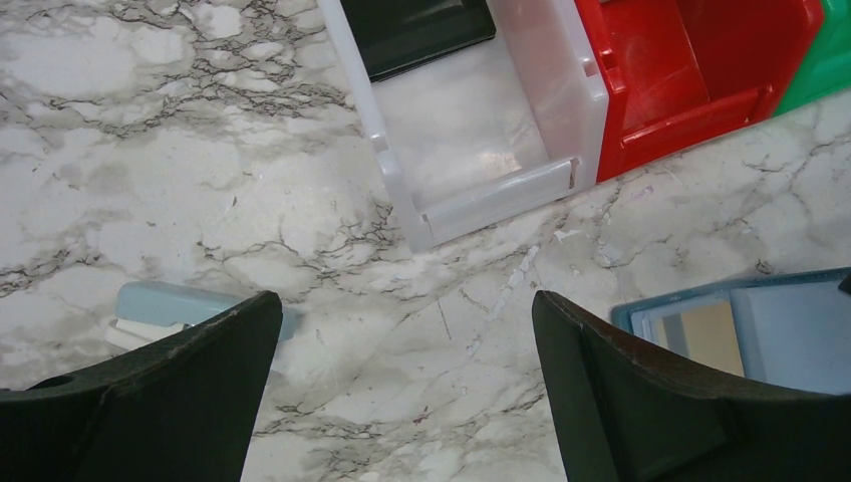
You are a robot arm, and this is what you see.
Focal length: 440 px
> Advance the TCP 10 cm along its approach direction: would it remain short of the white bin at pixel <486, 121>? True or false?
true
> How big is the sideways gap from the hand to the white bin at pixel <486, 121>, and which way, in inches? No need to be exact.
Approximately 2 in to the right.
